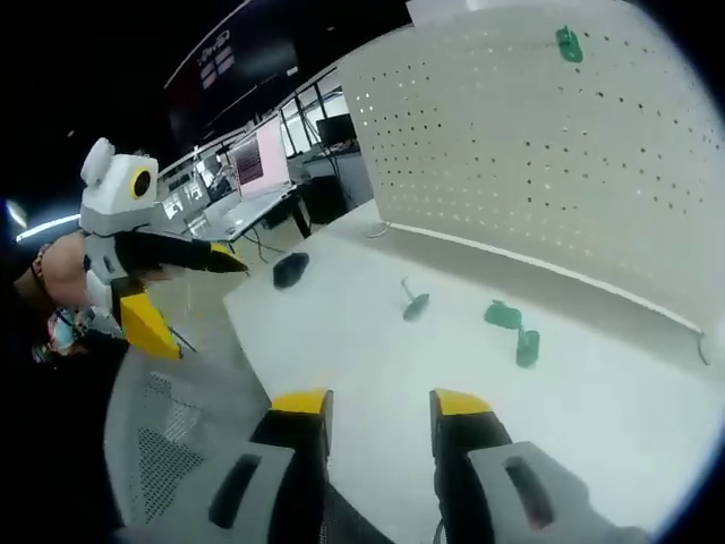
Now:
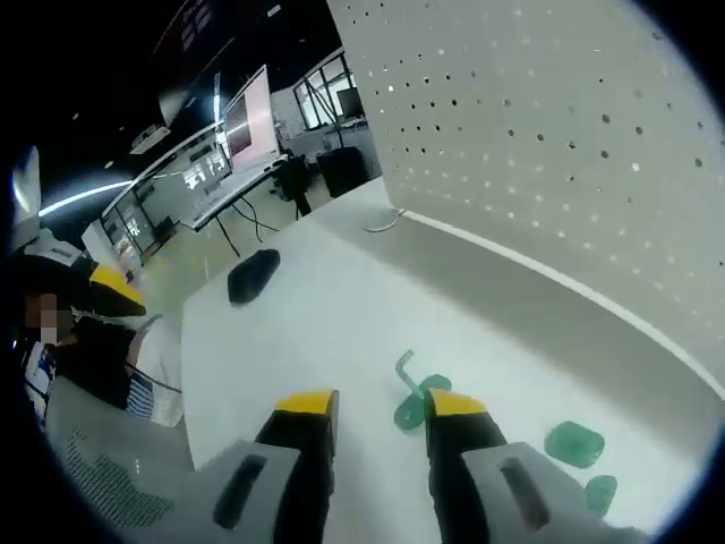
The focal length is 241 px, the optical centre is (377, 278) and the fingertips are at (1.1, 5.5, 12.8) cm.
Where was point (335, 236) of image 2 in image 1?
[347, 241]
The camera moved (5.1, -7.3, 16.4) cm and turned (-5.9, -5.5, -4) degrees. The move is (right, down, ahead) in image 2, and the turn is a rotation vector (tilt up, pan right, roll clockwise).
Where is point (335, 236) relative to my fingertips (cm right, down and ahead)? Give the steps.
In image 1: (347, 241)
Lens distortion: small
With the camera's turn undone = (347, 241) rotated by (5.9, 5.5, 4) degrees = (373, 214)
Disparity in x = 373 − 335 = 38 px
Pixels from centre = 373 − 377 = -4 px
Depth = (focal length × move right − pixels from centre × move ahead) ÷ disparity = (241 × 5.1 − (-4) × 16.4) ÷ 38 = (1229.1 − (-65.6)) ÷ 38 = 1294.7 ÷ 38 = 34.1 cm
Right of the camera = (x − centre x) × depth ÷ focal length = (335 − 377) × 34.1 ÷ 241 = -5.9 cm
Down from the camera = (y − centre y) × depth ÷ focal length = (236 − 278) × 34.1 ÷ 241 = -5.9 cm
From the fingertips = (right, down, depth) − fingertips = (-5.9, -5.9, 34.1) − (1.1, 5.5, 12.8) = (-7.0, -11.4, 21.3) cm
Between the fingers? no
